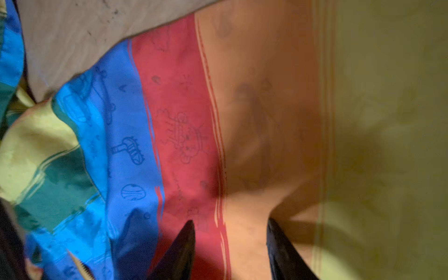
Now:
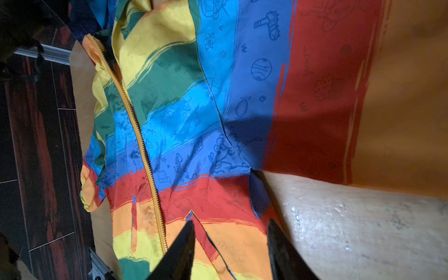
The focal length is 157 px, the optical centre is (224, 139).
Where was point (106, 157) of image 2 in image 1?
[42, 254]
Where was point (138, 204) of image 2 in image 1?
out of view
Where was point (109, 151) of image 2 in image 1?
[43, 248]
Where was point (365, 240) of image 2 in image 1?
out of view
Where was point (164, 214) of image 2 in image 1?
out of view
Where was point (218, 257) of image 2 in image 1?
out of view
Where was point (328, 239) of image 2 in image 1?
out of view
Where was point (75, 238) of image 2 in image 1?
out of view
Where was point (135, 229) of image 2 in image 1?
out of view
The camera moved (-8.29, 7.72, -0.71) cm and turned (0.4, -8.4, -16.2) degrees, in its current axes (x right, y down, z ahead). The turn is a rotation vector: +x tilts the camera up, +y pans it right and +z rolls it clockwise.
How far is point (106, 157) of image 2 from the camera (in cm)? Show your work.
In image 1: (42, 254)
Lens distortion: small, but non-square pixels can throw off triangulation
Depth ≈ 39.1 cm
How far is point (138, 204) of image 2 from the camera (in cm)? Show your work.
In image 1: out of view, so can't triangulate
Depth ≈ 31.0 cm
